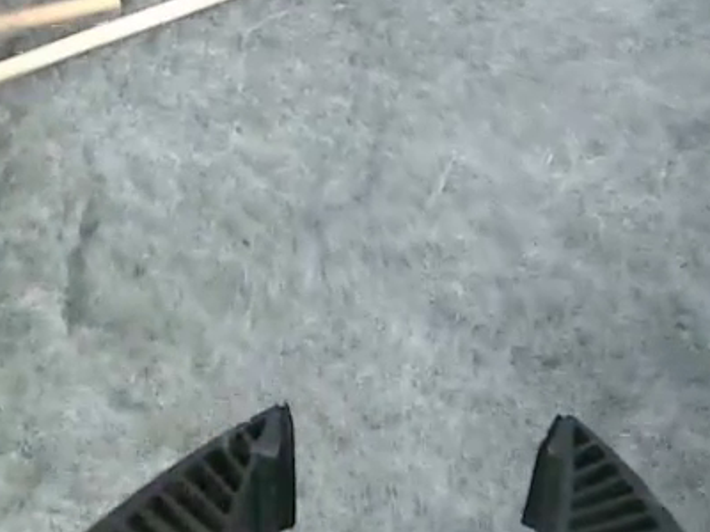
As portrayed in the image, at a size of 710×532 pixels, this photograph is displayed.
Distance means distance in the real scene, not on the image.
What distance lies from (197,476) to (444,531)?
133 mm

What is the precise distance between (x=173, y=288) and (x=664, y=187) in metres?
0.16

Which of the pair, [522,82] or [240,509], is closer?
[240,509]

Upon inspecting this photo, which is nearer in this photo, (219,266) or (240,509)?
(240,509)

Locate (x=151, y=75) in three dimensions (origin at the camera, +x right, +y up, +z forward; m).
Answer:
(-0.067, 0.063, 0.270)

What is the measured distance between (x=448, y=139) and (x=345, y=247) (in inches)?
1.92

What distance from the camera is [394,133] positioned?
261 millimetres

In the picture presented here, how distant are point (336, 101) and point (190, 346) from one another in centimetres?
9.2

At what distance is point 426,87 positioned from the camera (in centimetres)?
26.5

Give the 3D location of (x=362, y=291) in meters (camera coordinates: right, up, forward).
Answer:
(0.002, -0.008, 0.247)

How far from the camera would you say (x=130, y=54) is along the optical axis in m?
0.27

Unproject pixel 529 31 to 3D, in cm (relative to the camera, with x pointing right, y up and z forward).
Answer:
(5.8, 7.7, 27.0)

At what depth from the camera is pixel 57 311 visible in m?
0.25

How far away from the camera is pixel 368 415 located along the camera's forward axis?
0.24 m

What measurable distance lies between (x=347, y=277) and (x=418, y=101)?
0.207 ft

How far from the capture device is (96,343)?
0.804 ft

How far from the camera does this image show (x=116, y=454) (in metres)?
0.24

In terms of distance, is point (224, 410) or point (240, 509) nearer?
point (240, 509)

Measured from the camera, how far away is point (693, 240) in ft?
0.81

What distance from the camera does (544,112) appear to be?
0.26 m

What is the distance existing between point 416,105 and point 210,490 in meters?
0.18
